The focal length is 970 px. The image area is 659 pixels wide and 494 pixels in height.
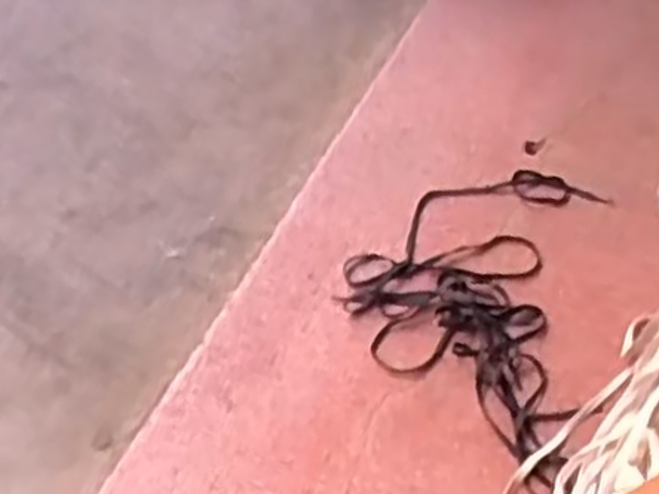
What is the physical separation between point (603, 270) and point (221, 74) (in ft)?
1.966

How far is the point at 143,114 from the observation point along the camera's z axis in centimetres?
123.2

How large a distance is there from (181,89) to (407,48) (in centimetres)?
30.1

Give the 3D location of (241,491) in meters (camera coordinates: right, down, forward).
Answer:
(-0.084, 0.235, 0.938)

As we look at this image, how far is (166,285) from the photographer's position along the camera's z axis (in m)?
1.081

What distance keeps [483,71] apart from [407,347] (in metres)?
0.426

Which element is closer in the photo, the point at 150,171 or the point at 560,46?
the point at 150,171

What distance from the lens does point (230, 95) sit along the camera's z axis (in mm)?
1304

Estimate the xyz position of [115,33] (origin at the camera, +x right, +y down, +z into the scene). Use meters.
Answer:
(-0.285, -0.285, 1.309)

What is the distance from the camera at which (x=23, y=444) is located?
996 millimetres

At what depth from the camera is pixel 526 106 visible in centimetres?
120.3

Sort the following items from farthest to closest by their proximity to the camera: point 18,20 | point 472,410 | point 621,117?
point 18,20 → point 621,117 → point 472,410

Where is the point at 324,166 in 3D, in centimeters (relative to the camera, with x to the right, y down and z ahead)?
(-0.6, -9.5, 115.0)

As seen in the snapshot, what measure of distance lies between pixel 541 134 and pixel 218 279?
0.430 m

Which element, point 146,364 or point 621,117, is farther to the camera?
point 621,117

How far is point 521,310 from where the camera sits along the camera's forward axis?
3.346 feet

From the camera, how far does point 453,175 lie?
114.7 centimetres

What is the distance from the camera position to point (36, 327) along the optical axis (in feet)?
3.522

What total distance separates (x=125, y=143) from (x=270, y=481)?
45.9 centimetres

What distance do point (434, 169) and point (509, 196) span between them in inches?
3.83

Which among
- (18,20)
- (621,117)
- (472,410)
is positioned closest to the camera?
(472,410)

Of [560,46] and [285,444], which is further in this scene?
[560,46]

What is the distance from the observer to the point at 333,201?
3.676 feet
